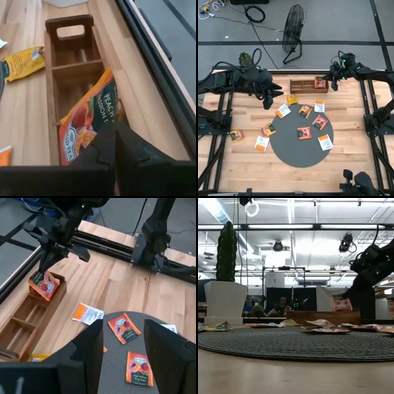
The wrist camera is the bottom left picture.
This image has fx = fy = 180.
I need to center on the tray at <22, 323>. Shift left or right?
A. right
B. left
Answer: B
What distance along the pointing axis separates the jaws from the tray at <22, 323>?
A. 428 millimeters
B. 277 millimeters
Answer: B
